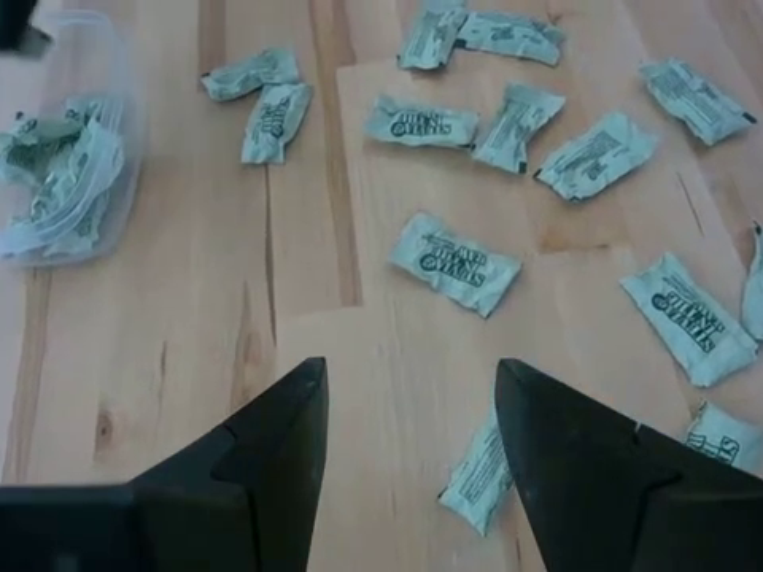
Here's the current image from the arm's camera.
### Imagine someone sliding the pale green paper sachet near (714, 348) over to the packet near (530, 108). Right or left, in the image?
left

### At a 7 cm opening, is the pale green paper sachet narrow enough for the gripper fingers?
yes

